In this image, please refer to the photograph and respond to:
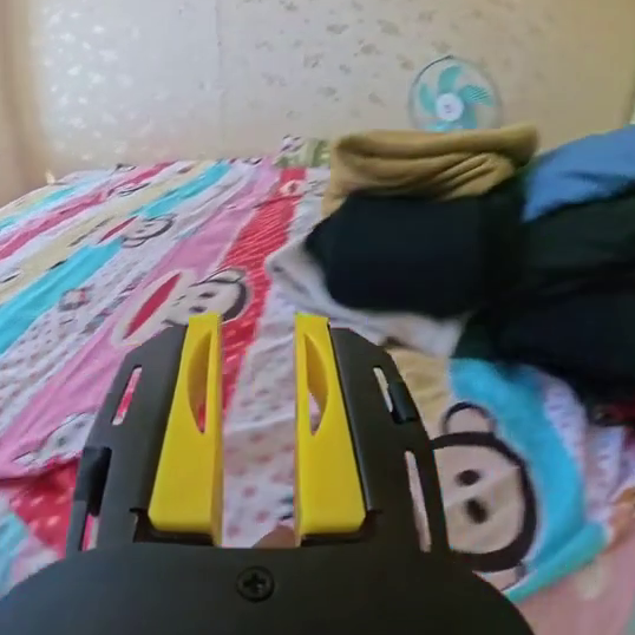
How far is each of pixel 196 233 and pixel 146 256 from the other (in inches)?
5.61

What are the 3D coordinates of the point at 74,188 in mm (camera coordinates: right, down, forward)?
(-1097, -623, 1190)

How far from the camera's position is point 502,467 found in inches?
10.12

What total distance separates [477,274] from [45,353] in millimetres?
510

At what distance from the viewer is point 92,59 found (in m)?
1.179

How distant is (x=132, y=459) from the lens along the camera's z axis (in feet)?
0.202

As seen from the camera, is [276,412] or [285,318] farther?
[285,318]

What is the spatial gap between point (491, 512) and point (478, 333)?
19.5 centimetres

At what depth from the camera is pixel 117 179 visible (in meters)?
1.239

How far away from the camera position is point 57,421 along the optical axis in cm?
24.0

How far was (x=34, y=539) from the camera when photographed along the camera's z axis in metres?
0.146

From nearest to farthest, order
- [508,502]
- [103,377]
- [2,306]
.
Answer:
[508,502] < [103,377] < [2,306]

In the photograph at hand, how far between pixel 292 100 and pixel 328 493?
1.711 m

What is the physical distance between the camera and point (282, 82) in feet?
4.417

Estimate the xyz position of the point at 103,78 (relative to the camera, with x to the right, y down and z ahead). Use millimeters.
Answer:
(-1076, -1315, 1247)

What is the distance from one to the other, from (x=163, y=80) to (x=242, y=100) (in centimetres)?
43.8

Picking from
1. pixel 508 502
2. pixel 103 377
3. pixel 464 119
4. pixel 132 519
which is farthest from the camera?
pixel 464 119

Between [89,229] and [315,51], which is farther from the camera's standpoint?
[315,51]

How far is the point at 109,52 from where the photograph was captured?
1.174 m

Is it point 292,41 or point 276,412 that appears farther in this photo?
point 292,41

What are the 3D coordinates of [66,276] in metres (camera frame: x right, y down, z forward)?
(-0.466, -0.082, 0.499)

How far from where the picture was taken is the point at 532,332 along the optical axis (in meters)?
0.296

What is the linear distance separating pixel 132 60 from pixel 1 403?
5.992ft
